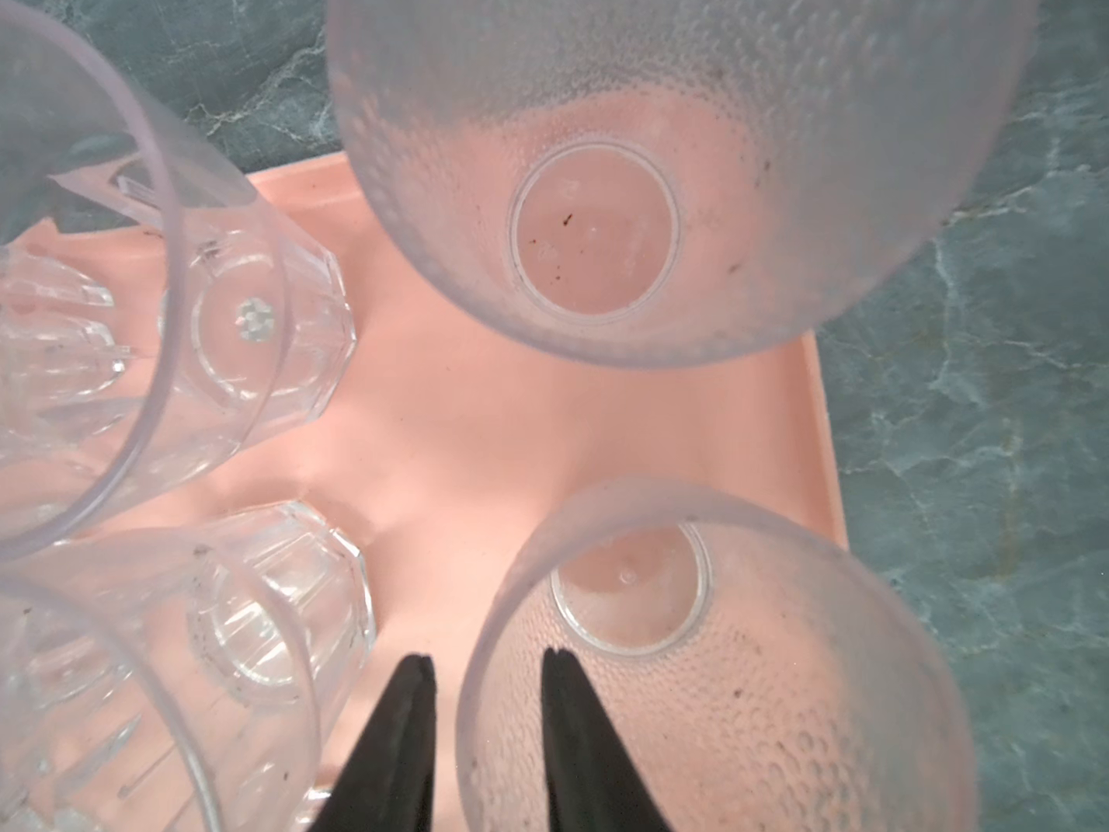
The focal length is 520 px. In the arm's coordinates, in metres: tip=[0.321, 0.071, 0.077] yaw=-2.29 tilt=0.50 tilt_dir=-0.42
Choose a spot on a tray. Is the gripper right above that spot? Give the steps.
Tray: pixel (463, 429)
Where the gripper would land: (513, 558)
Error right in the picture ≈ -0.016 m
Error up in the picture ≈ 0.036 m
Picture right, in the arm's axes = (cos(yaw), sin(yaw)) = (cos(-2.29), sin(-2.29)) = (-0.659, -0.752)
Picture up, in the arm's axes = (-sin(yaw), cos(yaw)) = (0.752, -0.659)
Move = error right × picture right + error up × picture up = -0.016 × (-0.659, -0.752) + 0.036 × (0.752, -0.659) = (0.038, -0.012) m
New position = tip + move = (0.321, 0.071) + (0.038, -0.012) = (0.359, 0.059) m
Distance to move = √(0.038² + (-0.012)²) = 0.040 m
Lined up (within 0.02 m)? 0.040 ≥ 0.02, so no
